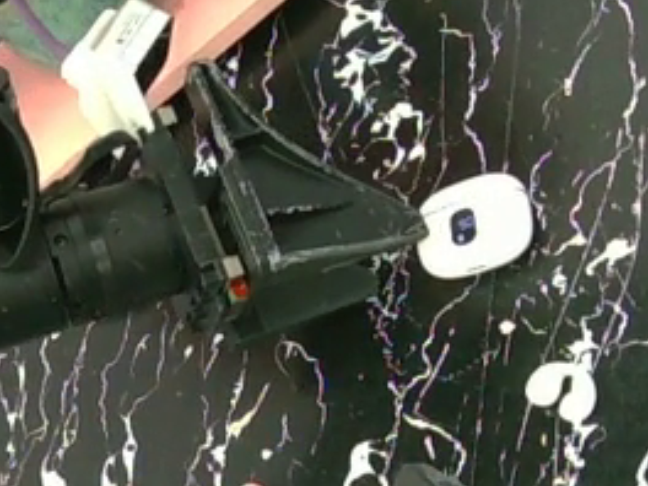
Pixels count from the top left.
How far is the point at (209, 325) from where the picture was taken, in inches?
Approximately 17.2 in.

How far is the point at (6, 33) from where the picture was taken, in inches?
Approximately 24.7 in.

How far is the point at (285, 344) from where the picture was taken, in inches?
Approximately 20.4 in.

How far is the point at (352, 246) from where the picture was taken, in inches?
Approximately 16.4 in.

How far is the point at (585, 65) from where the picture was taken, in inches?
Approximately 19.6 in.

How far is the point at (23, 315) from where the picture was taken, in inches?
Approximately 15.5 in.

